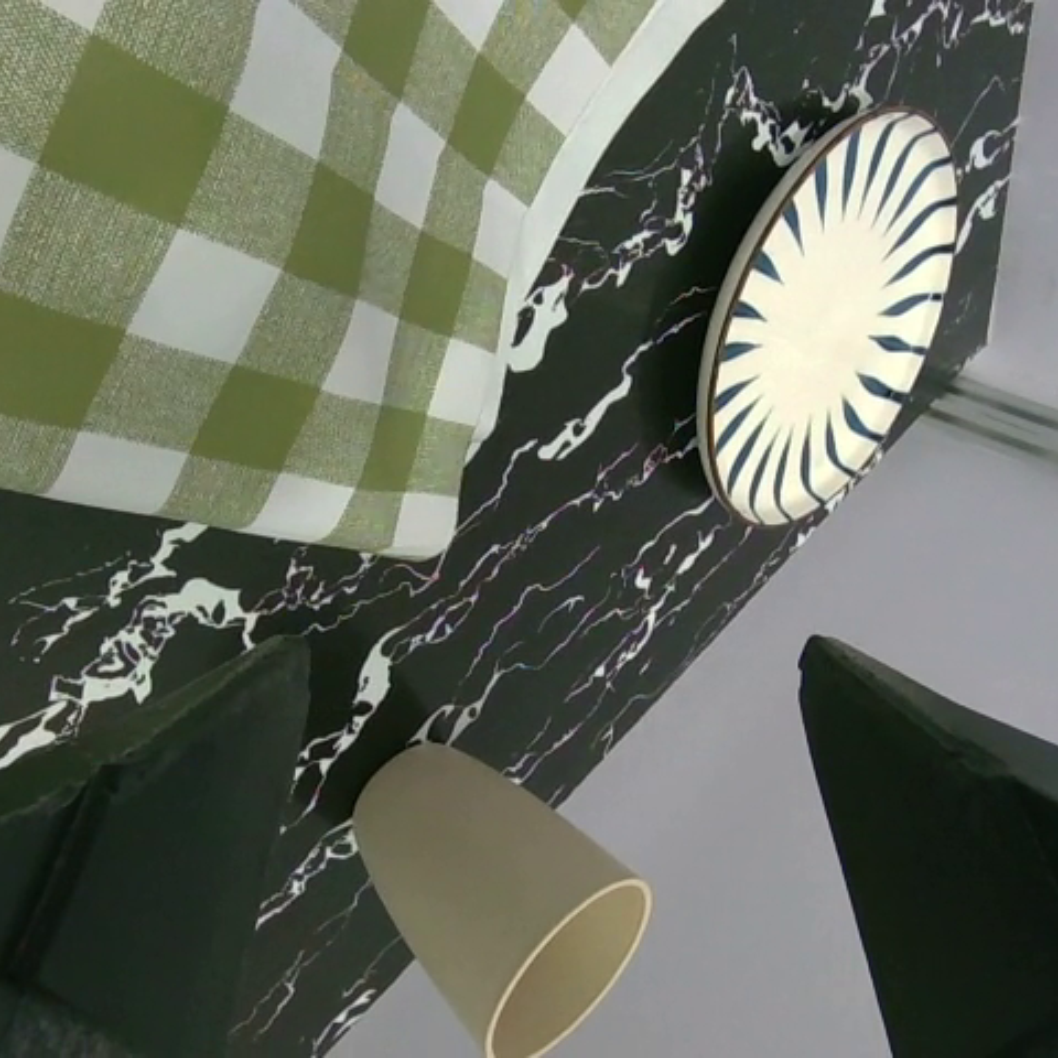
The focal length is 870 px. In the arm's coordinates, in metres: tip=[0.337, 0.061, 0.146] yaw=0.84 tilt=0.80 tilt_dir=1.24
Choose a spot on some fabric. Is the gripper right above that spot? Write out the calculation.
Fabric: pixel (181, 252)
Spot straight below the gripper: (260, 448)
Error right in the image ~ -0.011 m
Error up in the image ~ 0.051 m
Image right, in the arm's axes = (cos(yaw), sin(yaw)) = (cos(0.84), sin(0.84)) = (0.667, 0.745)
Image up, in the arm's axes = (-sin(yaw), cos(yaw)) = (-0.745, 0.667)
Move = error right * image right + error up * image up = -0.011 * (0.667, 0.745) + 0.051 * (-0.745, 0.667) = (-0.045, 0.026) m
New position = tip + move = (0.337, 0.061) + (-0.045, 0.026) = (0.292, 0.087) m
Length of the move = sqrt((-0.045)**2 + 0.026**2) = 0.052 m
Lined up (within 0.02 m)? 0.052 >= 0.02, so no
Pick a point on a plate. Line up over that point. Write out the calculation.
Plate: pixel (827, 309)
Spot straight below the gripper: (260, 448)
Error right in the image ~ 0.300 m
Error up in the image ~ -0.041 m (measured in the arm's xy plane; from this camera angle, the point appears above the landing spot)
Image right, in the arm's axes = (cos(yaw), sin(yaw)) = (cos(0.84), sin(0.84)) = (0.667, 0.745)
Image up, in the arm's axes = (-sin(yaw), cos(yaw)) = (-0.745, 0.667)
Move = error right * image right + error up * image up = 0.300 * (0.667, 0.745) + (-0.041) * (-0.745, 0.667) = (0.231, 0.196) m
New position = tip + move = (0.337, 0.061) + (0.231, 0.196) = (0.568, 0.257) m
Length of the move = sqrt(0.231**2 + 0.196**2) = 0.303 m
Already lined up (within 0.02 m)? 0.303 >= 0.02, so no
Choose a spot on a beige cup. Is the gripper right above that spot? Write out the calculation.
Beige cup: pixel (523, 920)
Spot straight below the gripper: (260, 448)
Error right in the image ~ 0.027 m
Error up in the image ~ -0.159 m
Image right, in the arm's axes = (cos(yaw), sin(yaw)) = (cos(0.84), sin(0.84)) = (0.667, 0.745)
Image up, in the arm's axes = (-sin(yaw), cos(yaw)) = (-0.745, 0.667)
Move = error right * image right + error up * image up = 0.027 * (0.667, 0.745) + (-0.159) * (-0.745, 0.667) = (0.136, -0.086) m
New position = tip + move = (0.337, 0.061) + (0.136, -0.086) = (0.473, -0.025) m
Length of the move = sqrt(0.136**2 + (-0.086)**2) = 0.161 m
Lined up (within 0.02 m)? 0.161 >= 0.02, so no
